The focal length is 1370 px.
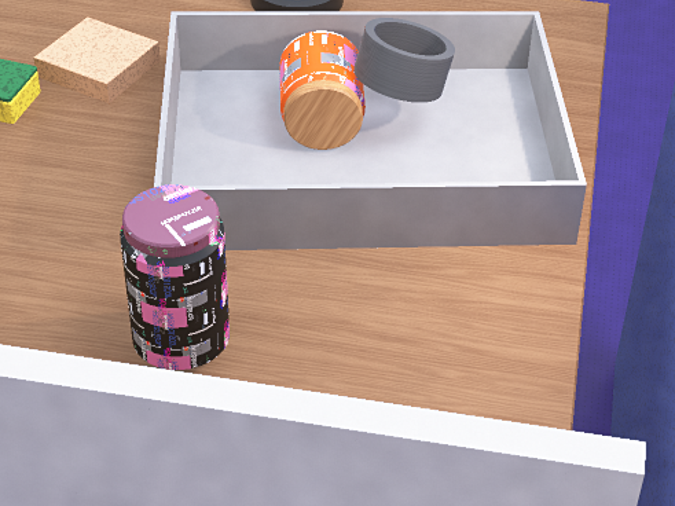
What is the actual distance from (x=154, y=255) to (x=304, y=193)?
20.6cm

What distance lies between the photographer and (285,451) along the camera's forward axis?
67.8 centimetres

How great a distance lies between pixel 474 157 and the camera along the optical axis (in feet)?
4.634

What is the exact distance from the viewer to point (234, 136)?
56.38 inches

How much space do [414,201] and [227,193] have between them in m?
0.173

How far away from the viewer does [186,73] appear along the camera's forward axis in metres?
1.515

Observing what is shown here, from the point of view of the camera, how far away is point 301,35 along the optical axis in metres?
1.493

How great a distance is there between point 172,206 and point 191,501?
44.4cm

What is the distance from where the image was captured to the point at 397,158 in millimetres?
1409

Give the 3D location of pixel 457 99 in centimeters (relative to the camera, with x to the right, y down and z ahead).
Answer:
(13.0, -16.7, 148.7)

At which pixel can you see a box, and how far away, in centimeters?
[98, 59], 149.0 centimeters

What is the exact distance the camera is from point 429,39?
141.1cm

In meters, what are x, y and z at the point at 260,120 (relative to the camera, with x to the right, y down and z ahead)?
(-0.082, -0.141, 1.454)

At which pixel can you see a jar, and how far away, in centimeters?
(321,91), 136.0 centimeters

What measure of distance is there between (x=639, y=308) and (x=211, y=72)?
25.54 inches

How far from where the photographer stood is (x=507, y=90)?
150.2cm

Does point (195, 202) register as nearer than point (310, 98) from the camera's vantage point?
Yes

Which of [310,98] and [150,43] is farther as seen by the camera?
[150,43]

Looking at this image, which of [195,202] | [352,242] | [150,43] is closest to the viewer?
[195,202]
